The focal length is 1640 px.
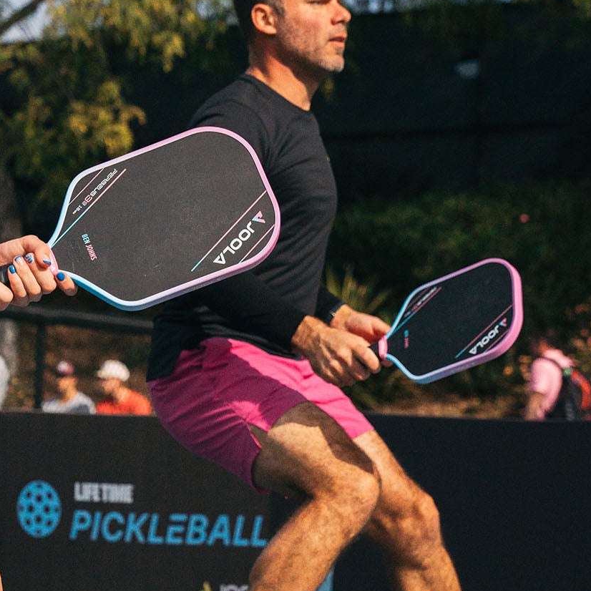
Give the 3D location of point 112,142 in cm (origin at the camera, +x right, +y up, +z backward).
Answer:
(-234, 195, -2099)

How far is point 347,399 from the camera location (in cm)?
511

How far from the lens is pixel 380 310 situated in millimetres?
22605

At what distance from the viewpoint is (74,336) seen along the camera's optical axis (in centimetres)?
2154

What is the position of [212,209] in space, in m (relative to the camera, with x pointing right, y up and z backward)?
(-0.19, 0.20, -3.85)

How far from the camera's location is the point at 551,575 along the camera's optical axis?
762 centimetres

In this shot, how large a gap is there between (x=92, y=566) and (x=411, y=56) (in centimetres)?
1689

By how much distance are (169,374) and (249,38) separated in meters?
1.09

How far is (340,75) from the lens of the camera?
24.9 metres

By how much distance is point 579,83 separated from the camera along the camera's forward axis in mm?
23525

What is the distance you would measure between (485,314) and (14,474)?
185 inches

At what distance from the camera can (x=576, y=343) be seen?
20.4 metres

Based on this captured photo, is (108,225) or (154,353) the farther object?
(154,353)

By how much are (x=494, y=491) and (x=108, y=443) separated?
2175 millimetres

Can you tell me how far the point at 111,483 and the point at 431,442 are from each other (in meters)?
1.84

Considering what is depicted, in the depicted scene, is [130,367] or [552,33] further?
[552,33]

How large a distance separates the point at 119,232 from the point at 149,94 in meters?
22.9

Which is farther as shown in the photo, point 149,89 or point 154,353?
point 149,89

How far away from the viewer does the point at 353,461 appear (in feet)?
15.2

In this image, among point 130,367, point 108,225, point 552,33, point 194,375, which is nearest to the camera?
point 108,225

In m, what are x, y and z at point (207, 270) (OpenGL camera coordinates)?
(-0.20, 0.06, -3.75)

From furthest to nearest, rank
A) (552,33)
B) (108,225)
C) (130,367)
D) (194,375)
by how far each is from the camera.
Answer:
(552,33) → (130,367) → (194,375) → (108,225)

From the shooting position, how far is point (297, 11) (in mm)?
5031
